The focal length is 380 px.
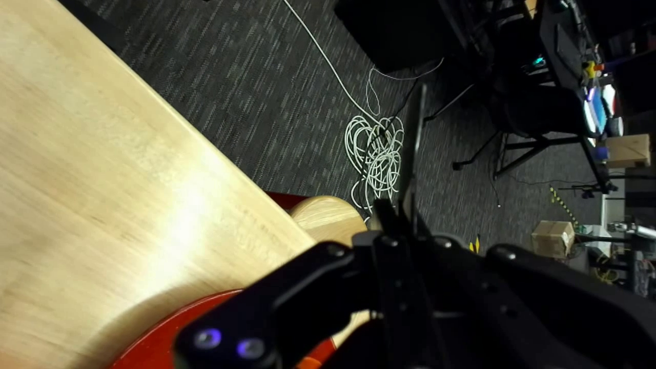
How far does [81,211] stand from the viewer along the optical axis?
246mm

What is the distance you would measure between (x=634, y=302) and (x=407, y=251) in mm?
60

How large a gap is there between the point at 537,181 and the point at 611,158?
5.478ft

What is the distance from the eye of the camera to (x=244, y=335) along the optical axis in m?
0.084

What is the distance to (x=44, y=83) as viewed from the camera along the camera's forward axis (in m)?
0.233

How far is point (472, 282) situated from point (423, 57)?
2.294m

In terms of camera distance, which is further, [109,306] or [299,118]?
[299,118]

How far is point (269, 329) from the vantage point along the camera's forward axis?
8.8 cm

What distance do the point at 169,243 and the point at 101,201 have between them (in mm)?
55

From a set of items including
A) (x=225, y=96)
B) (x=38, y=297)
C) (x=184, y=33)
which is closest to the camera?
(x=38, y=297)

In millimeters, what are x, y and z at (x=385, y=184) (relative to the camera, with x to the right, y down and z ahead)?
(337, -2, 2230)

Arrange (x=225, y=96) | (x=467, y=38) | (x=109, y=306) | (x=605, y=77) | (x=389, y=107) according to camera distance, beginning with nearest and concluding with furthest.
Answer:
(x=109, y=306), (x=225, y=96), (x=467, y=38), (x=389, y=107), (x=605, y=77)

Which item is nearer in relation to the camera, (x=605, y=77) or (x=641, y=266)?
(x=605, y=77)

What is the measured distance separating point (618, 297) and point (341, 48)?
6.703 feet

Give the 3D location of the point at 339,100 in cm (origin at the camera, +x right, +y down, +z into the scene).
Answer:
(5.8, -43.8, 196.2)

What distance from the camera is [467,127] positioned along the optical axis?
3065 mm

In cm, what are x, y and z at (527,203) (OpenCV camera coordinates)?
(211.8, 19.9, 401.0)

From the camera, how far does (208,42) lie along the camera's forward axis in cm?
142.8

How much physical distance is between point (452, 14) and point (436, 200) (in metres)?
1.260

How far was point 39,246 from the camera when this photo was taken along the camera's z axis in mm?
230

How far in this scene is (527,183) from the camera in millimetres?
4036

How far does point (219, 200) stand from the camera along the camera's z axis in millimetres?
314

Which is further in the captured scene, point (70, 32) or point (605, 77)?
point (605, 77)
